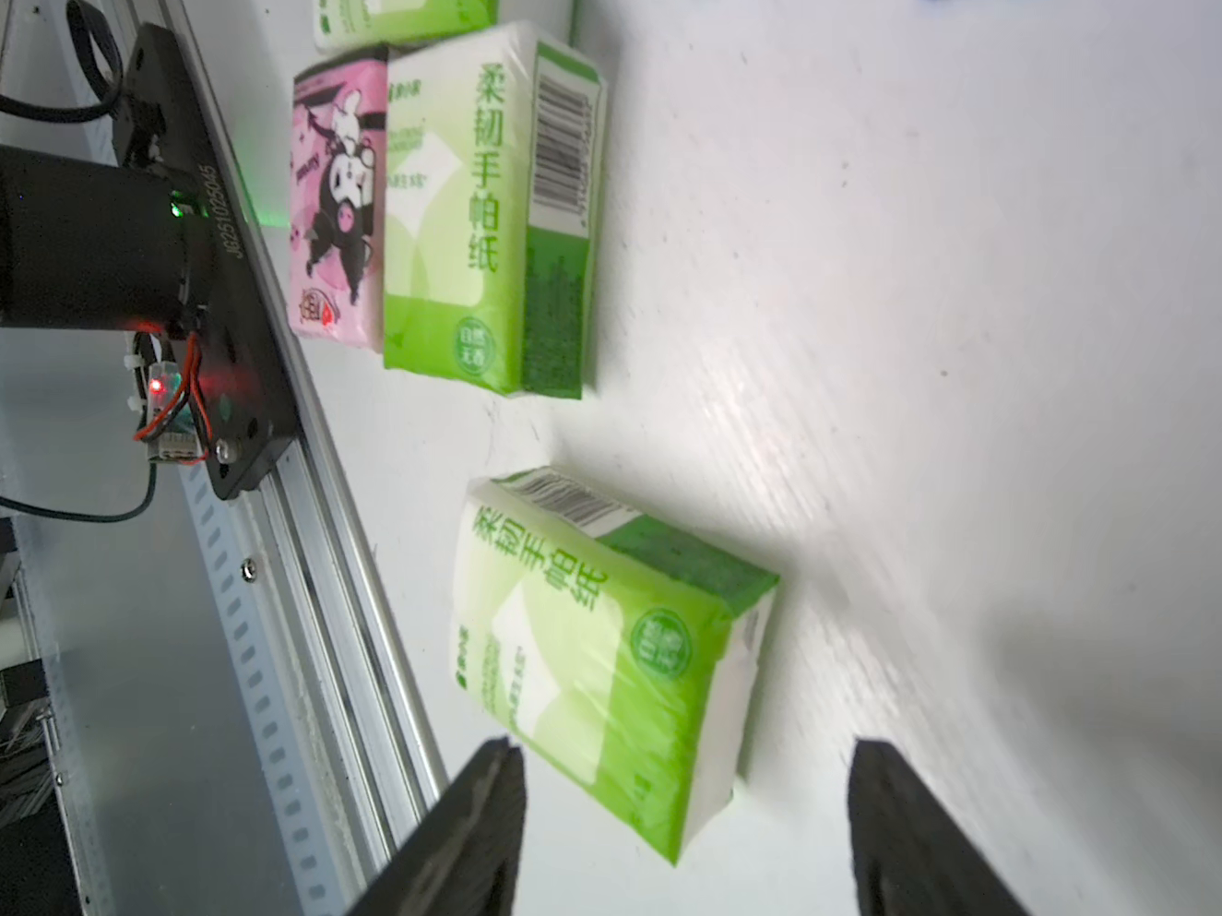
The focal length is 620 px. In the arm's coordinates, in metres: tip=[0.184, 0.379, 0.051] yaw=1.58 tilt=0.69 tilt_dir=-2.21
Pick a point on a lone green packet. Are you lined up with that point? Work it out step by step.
Lone green packet: at (608, 648)
Going straight down, the gripper lands at: (791, 661)
Gap right in the picture ≈ -0.026 m
Gap up in the picture ≈ 0.006 m
Picture right, in the arm's axes = (cos(yaw), sin(yaw)) = (cos(1.58), sin(1.58)) = (-0.009, 1.000)
Picture up, in the arm's axes = (-sin(yaw), cos(yaw)) = (-1.000, -0.009)
Move = gap right * picture right + gap up * picture up = -0.026 * (-0.009, 1.000) + 0.006 * (-1.000, -0.009) = (-0.006, -0.026) m
Goal = tip + move = (0.184, 0.379) + (-0.006, -0.026) = (0.178, 0.353) m
Distance to move = sqrt((-0.006)^2 + (-0.026)^2) = 0.027 m
Lined up (within 0.02 m)? 0.027 >= 0.02, so no
